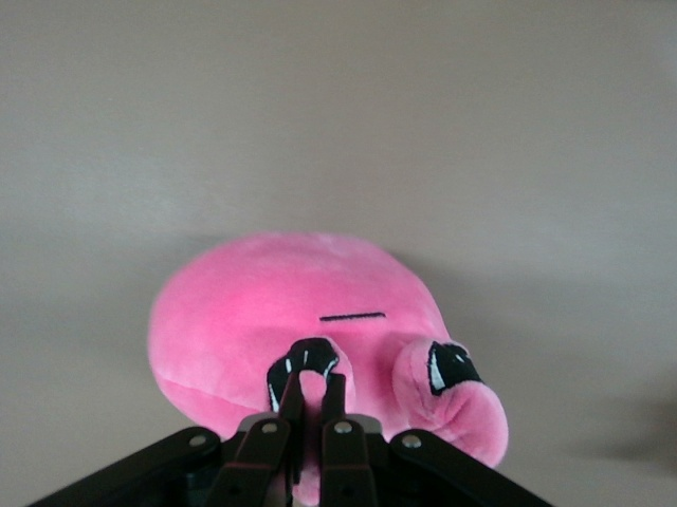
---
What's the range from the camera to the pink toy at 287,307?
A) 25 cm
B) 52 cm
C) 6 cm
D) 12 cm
A
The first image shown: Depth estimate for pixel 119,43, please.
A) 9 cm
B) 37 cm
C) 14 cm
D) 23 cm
B
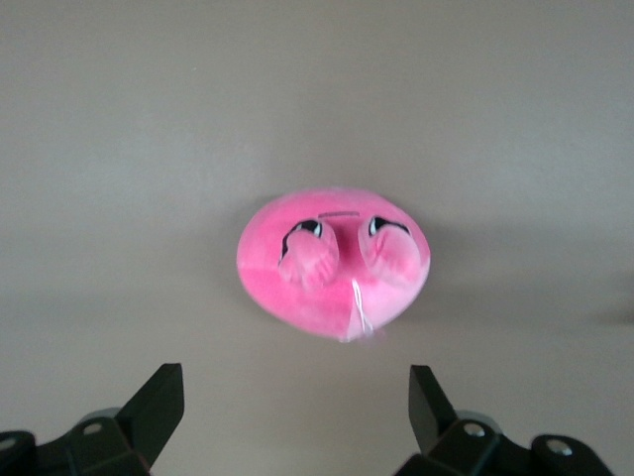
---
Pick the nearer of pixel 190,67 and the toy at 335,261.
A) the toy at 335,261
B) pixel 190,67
A
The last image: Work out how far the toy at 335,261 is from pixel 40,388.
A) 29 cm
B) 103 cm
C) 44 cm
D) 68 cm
C
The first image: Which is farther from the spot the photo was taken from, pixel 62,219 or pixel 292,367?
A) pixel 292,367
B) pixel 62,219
B
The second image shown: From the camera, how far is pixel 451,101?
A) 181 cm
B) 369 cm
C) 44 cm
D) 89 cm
C
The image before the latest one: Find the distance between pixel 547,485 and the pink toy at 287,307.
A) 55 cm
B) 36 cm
B
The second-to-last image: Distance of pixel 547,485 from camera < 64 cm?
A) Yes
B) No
A
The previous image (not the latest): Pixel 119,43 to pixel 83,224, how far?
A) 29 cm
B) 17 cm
B
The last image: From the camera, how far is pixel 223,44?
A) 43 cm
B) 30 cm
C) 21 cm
A
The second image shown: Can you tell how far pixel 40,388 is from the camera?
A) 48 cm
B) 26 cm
A
